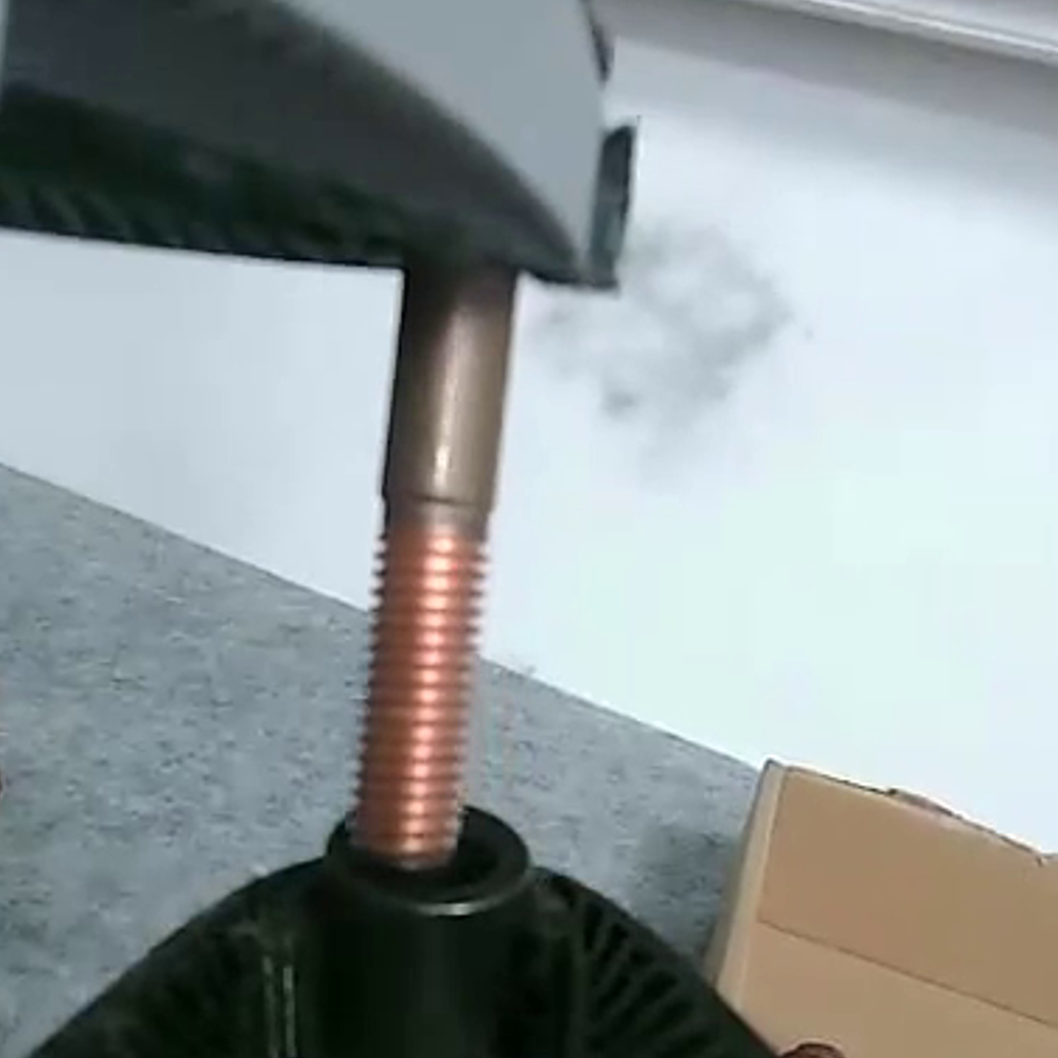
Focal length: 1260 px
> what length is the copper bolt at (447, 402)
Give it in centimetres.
approx. 4.9 cm
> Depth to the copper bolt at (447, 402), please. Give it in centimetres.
approx. 10.2 cm
